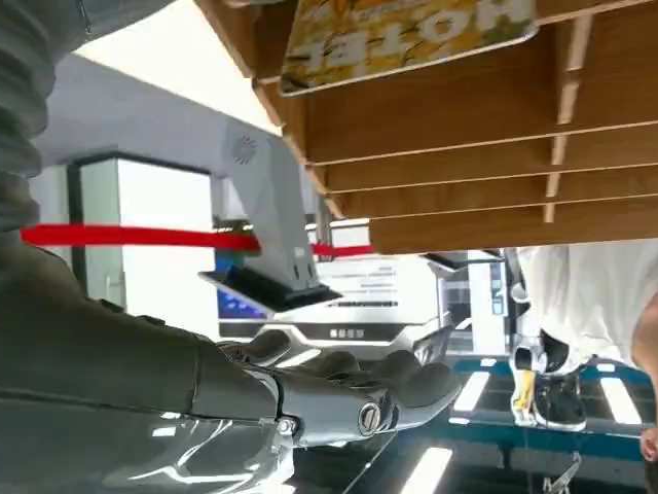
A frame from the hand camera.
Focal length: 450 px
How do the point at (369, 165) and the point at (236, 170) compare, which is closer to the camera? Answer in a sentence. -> Between the point at (236, 170) and the point at (369, 165), the nearer to the camera turns out to be the point at (369, 165).
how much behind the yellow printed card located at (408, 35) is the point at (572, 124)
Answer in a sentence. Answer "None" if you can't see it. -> Seen from the camera, the point at (572, 124) lies further off than the yellow printed card located at (408, 35) by about 2.4 inches.
